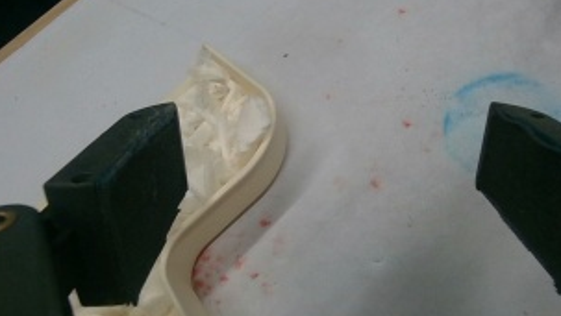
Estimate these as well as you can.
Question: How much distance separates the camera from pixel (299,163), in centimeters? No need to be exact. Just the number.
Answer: 17

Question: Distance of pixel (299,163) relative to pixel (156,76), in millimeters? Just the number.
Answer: 132

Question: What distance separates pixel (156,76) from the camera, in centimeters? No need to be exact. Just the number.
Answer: 26

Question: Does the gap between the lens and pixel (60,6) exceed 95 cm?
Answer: No.

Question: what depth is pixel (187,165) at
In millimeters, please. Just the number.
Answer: 155

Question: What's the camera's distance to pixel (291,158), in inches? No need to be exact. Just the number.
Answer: 7

